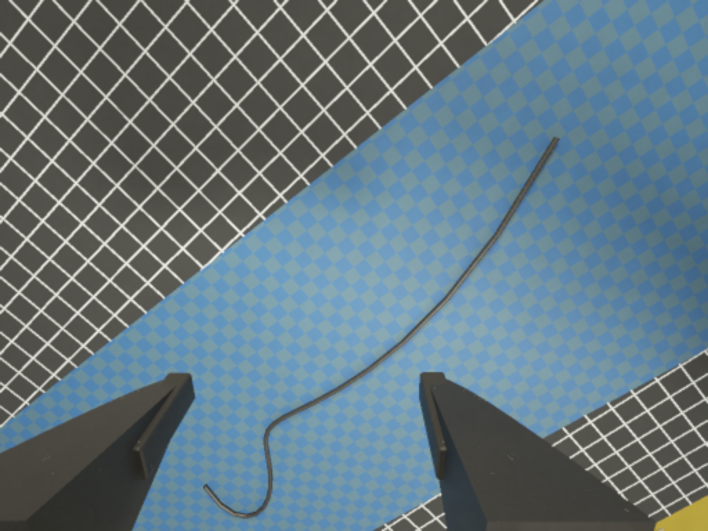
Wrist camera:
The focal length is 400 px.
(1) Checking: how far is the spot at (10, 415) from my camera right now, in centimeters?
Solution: around 27.7 cm
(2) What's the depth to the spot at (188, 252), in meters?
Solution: around 0.239 m
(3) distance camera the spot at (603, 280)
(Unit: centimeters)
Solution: around 23.8 cm
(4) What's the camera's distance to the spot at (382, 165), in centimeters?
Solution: around 22.1 cm
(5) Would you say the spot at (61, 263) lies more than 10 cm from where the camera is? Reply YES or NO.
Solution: YES
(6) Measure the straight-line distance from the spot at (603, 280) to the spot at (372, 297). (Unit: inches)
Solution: around 5.4 in
